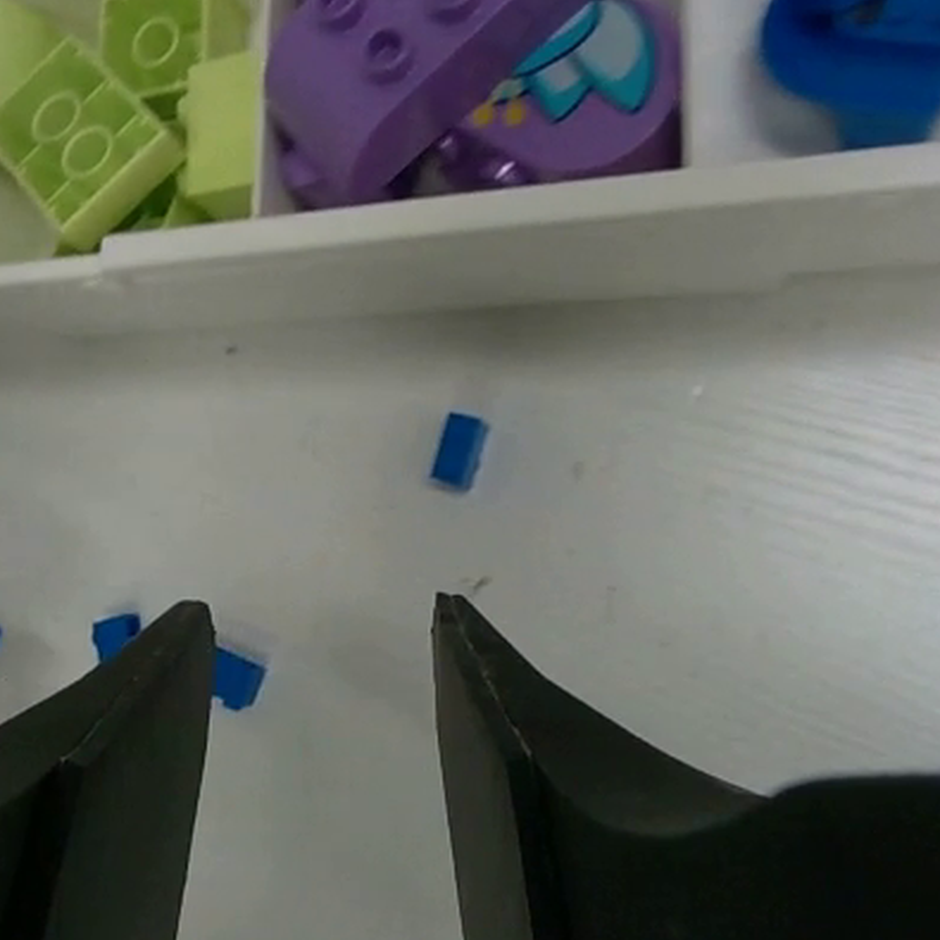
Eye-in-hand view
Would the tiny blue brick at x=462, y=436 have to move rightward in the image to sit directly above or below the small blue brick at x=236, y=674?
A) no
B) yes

A

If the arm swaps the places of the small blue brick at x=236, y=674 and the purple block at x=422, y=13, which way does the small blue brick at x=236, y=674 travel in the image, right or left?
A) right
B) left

A

